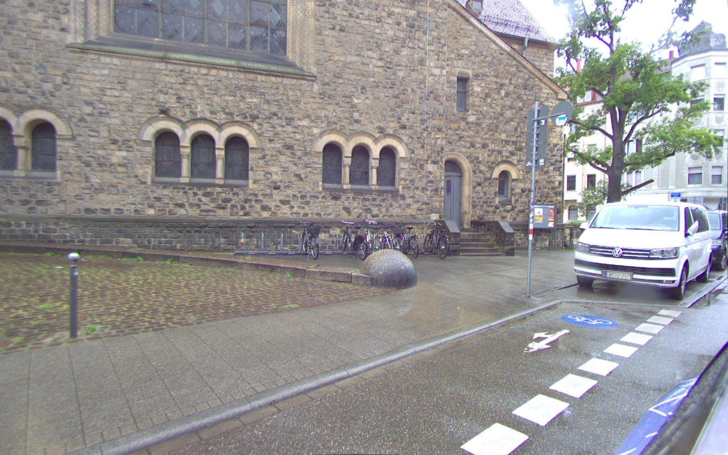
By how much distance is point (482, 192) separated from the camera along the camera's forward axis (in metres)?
15.9

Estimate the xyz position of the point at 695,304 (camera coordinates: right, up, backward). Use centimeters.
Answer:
(618, -143, -692)

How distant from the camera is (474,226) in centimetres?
1562

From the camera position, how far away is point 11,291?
5654mm

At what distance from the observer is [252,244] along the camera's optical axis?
12.3m

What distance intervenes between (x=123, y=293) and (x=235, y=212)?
249 inches

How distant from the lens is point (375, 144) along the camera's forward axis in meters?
13.5

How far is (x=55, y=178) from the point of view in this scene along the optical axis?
35.5 feet

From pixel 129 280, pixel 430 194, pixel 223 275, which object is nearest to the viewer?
pixel 129 280

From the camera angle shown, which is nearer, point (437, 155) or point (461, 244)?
point (461, 244)

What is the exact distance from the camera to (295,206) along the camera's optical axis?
12769mm

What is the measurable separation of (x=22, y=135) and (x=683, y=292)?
54.1 feet

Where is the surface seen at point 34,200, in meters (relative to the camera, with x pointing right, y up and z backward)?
(-9.24, 0.61, -10.71)

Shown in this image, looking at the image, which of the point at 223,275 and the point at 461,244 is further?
the point at 461,244

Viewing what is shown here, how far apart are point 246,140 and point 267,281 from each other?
6412 millimetres

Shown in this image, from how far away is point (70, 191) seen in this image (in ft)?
35.9

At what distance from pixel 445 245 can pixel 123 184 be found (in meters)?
10.2

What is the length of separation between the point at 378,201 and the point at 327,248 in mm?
2467

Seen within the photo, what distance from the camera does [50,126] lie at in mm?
11104

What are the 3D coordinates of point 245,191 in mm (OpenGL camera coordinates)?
(-3694, 985, -12271)

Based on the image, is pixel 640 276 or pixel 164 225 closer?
pixel 640 276

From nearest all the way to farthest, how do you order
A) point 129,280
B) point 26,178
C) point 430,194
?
1. point 129,280
2. point 26,178
3. point 430,194

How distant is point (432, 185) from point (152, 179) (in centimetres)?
948
